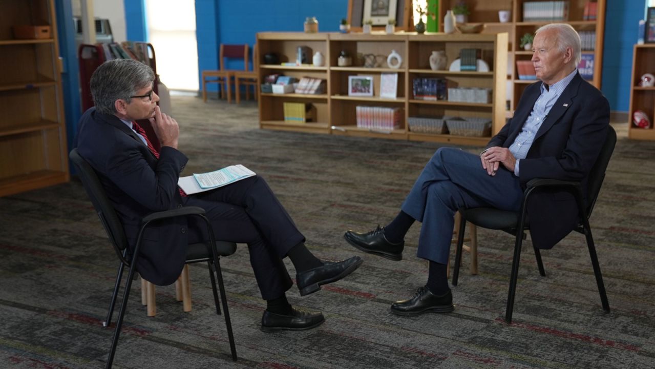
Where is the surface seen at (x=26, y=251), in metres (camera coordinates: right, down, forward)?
(-1.77, 0.39, 4.24)

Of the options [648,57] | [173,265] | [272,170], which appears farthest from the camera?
[648,57]

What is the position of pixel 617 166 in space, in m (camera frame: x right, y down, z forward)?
(2.56, -0.16, 6.37)

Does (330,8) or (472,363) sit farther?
(330,8)

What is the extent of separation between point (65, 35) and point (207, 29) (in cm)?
673

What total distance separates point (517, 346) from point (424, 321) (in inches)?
17.0

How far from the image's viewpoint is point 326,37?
27.3 ft

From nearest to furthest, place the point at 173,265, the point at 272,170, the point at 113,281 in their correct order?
the point at 173,265 < the point at 113,281 < the point at 272,170

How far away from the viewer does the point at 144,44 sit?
6.01m

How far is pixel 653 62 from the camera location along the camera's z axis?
7.71 meters

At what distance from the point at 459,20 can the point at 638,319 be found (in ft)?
22.0

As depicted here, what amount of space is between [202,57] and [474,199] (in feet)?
34.0

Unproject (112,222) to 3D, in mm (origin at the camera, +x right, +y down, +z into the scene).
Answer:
(-784, 137, 2629)

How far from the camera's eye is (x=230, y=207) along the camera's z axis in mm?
2928

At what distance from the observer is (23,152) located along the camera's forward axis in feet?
19.8

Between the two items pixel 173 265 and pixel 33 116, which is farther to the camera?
pixel 33 116

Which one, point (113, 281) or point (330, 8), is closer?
point (113, 281)

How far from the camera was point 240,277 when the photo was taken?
3.73 m

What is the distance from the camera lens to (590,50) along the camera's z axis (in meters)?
8.81

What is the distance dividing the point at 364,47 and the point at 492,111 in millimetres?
1725

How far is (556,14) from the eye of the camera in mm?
8851

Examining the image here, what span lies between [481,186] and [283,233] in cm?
92

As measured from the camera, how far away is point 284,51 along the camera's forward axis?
9.11 meters
